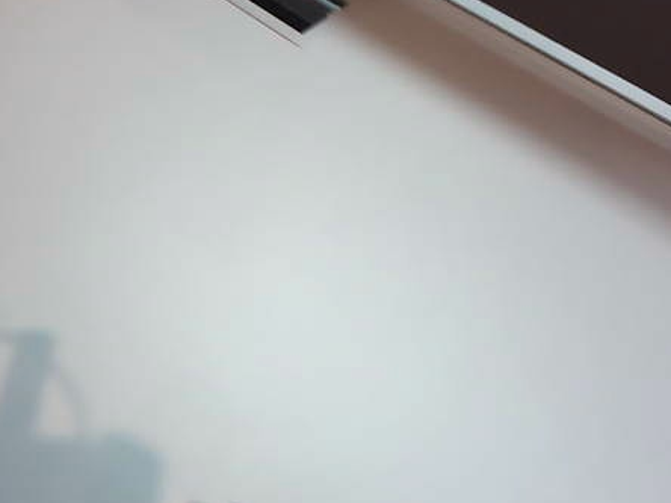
[INFO] pixel (319, 346) camera distance: 0.413 meters
[INFO] pixel (186, 441) depth value: 0.362 meters
[INFO] pixel (564, 327)–pixel (472, 334) distance: 0.063 meters
[INFO] camera depth of pixel (541, 342): 0.442 meters
[INFO] pixel (564, 327) depth: 0.453 meters
[INFO] depth of pixel (472, 334): 0.437 meters
[INFO] Euclidean pixel (277, 352)–pixel (541, 342): 0.168 meters
[INFO] camera-to-pixel (212, 230) distance: 0.451 meters
